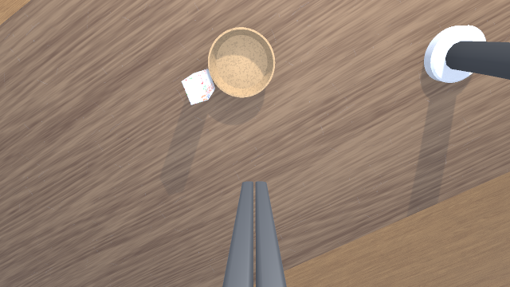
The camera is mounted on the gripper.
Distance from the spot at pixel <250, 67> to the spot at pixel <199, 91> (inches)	4
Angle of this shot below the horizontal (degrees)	67
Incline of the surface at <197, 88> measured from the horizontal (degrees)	0
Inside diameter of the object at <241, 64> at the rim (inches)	4
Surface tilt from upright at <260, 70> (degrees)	90
